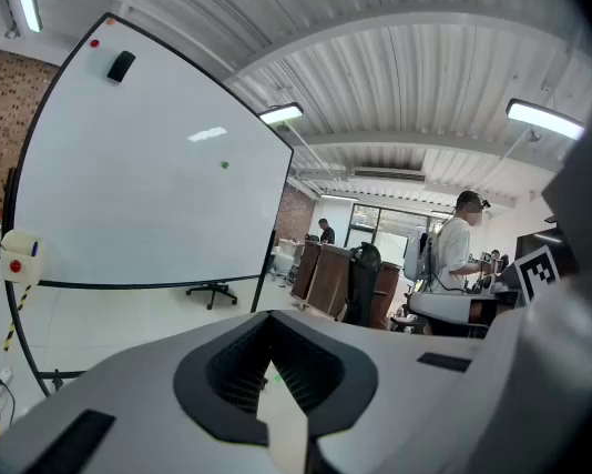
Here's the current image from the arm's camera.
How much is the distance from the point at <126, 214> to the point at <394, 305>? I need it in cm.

436.3 cm

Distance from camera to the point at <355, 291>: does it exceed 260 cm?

No

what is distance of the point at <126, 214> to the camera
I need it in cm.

Approximately 38.3 cm.

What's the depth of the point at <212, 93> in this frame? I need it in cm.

Looks like 50.4 cm.

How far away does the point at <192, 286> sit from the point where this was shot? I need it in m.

Somewhere near 2.206 m.

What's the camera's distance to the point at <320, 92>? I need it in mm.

It's 1710 mm away.

